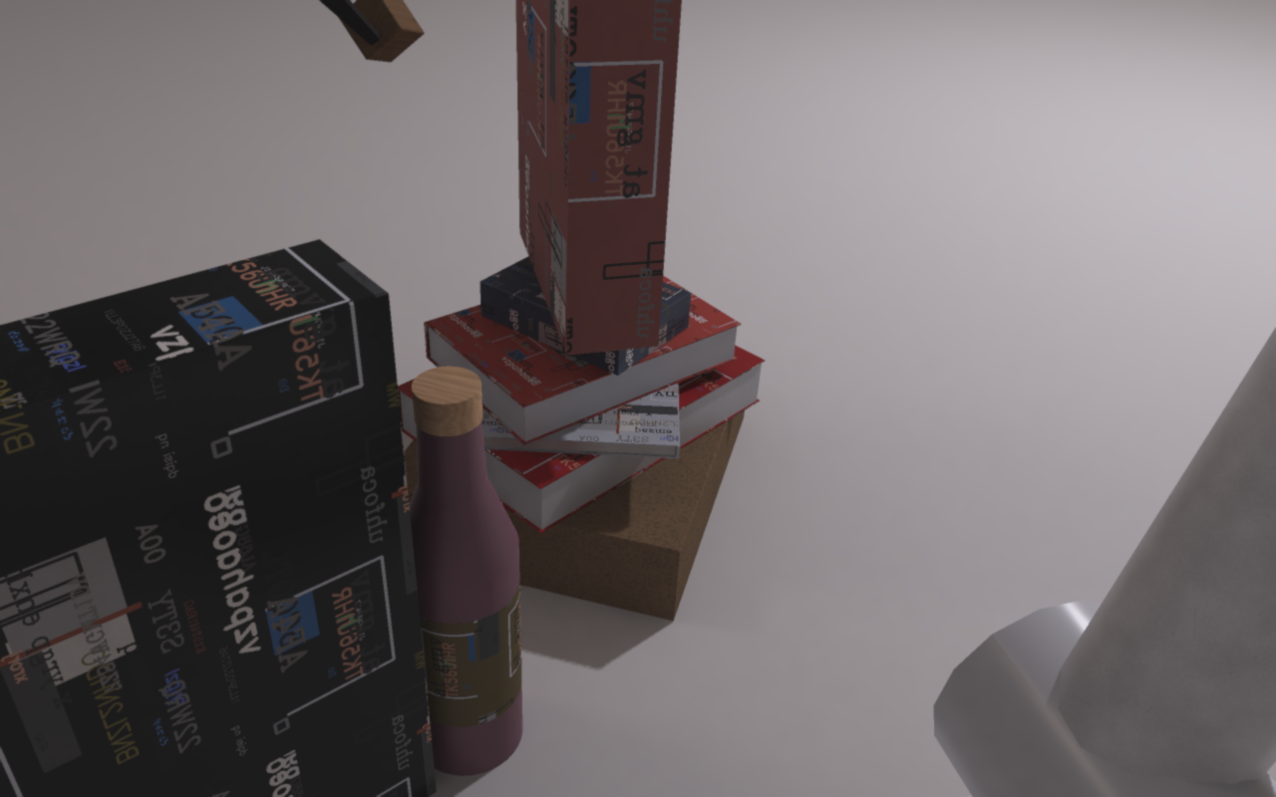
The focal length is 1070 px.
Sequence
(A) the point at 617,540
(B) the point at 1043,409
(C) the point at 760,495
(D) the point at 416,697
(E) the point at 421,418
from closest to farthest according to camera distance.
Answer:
(E) the point at 421,418 < (D) the point at 416,697 < (A) the point at 617,540 < (C) the point at 760,495 < (B) the point at 1043,409

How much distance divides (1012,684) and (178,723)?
0.333 metres

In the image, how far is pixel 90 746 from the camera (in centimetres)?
40.0

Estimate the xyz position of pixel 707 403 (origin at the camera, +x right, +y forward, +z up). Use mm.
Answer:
(47, 724, -4)

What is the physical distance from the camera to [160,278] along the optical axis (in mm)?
1004

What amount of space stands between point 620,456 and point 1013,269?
61.0cm

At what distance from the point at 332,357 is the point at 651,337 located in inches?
10.61

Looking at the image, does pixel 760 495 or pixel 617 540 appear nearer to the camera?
pixel 617 540

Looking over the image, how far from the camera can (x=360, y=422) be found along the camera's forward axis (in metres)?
0.413

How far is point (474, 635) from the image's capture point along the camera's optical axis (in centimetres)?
51.2

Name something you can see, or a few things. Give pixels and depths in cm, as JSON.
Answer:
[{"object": "bottle", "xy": [465, 581], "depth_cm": 49.3}]

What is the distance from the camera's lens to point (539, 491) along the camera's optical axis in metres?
0.631

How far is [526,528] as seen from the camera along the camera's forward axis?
26.02 inches

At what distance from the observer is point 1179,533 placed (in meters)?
0.366

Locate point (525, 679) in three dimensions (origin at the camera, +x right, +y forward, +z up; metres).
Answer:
(-0.066, 0.626, -0.165)

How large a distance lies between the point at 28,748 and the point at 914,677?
466 mm

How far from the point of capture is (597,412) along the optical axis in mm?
671

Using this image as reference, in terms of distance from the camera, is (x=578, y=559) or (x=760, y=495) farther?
(x=760, y=495)
